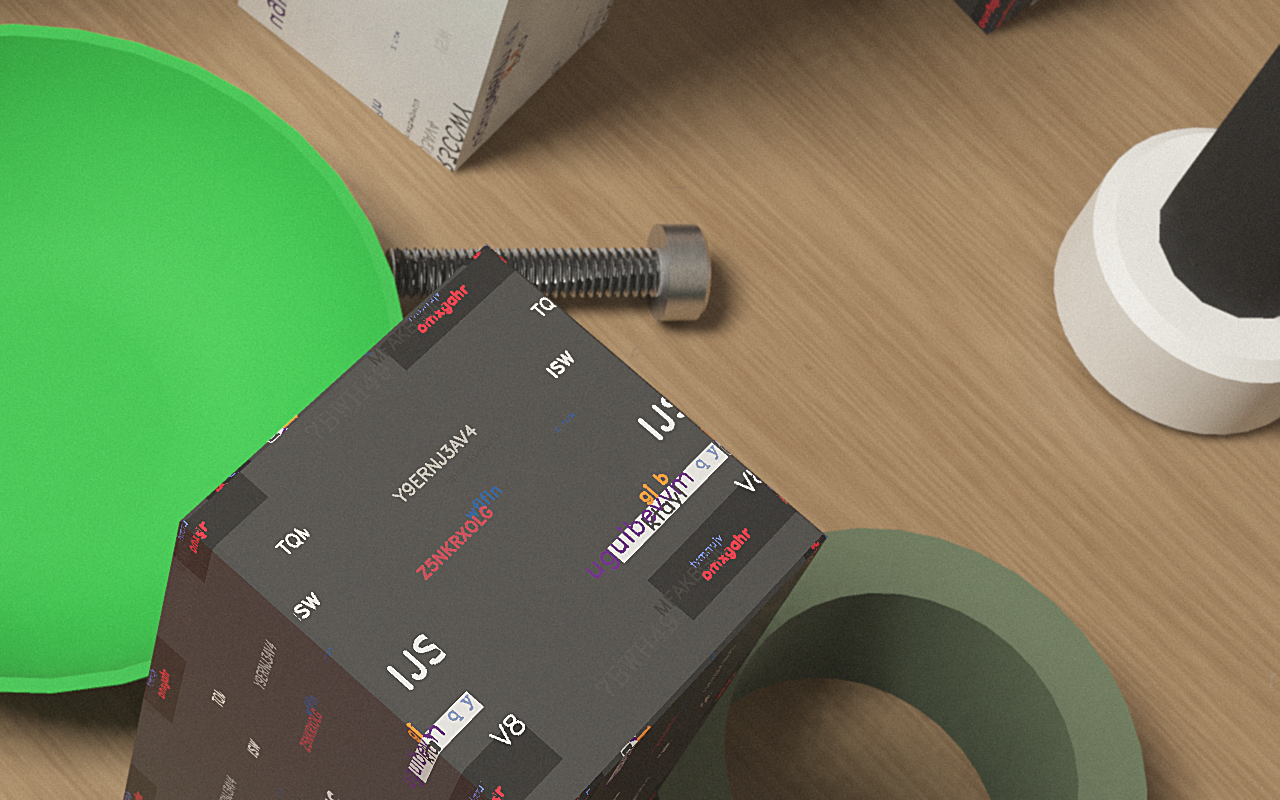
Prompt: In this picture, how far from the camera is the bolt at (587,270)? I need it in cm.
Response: approximately 66.9 cm

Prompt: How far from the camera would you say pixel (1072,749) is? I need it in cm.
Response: approximately 60.5 cm

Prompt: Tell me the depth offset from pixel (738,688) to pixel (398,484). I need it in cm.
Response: approximately -20.0 cm

